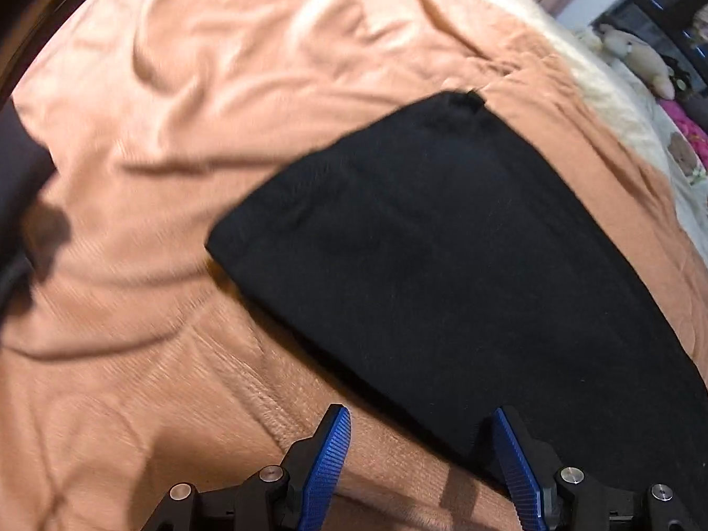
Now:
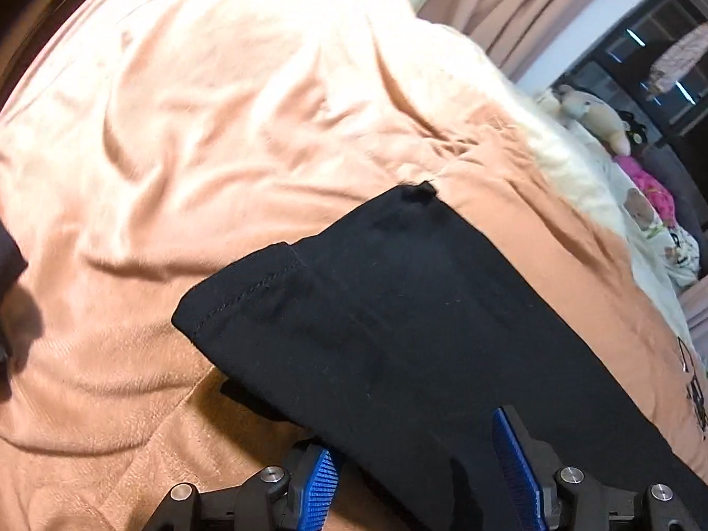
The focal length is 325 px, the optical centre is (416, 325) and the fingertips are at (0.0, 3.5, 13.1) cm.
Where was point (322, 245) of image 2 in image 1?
[370, 140]
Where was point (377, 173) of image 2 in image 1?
[422, 84]
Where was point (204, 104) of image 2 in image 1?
[239, 24]
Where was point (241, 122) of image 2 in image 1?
[280, 38]
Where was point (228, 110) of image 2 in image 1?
[264, 27]
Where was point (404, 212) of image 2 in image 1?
[452, 117]
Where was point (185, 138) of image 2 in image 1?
[221, 54]
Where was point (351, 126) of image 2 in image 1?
[393, 42]
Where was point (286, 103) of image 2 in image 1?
[325, 21]
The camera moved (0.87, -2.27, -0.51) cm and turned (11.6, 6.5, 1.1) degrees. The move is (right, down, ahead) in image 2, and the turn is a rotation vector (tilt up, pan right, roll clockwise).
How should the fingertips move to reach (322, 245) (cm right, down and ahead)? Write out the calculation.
Match in image 1: (370, 140)
Lens distortion: too large to triangulate
Depth ≈ 16.5 cm
Right of the camera ≈ -5.0 cm
Down from the camera ≈ -4.3 cm
From the fingertips = (right, down, depth) - fingertips = (-5.0, -4.3, 16.5) - (0.0, 3.5, 13.1) = (-5.0, -7.8, 3.4) cm
Is that point where the fingertips would close? no
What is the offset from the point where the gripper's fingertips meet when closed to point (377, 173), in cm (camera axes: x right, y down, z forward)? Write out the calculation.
Match in image 1: (422, 84)
Lens distortion: too large to triangulate
Depth ≈ 25.9 cm
Right of the camera ≈ -3.4 cm
Down from the camera ≈ -13.2 cm
From the fingertips = (right, down, depth) - fingertips = (-3.4, -13.2, 25.9) - (0.0, 3.5, 13.1) = (-3.4, -16.7, 12.8) cm
Is that point where the fingertips would close? no
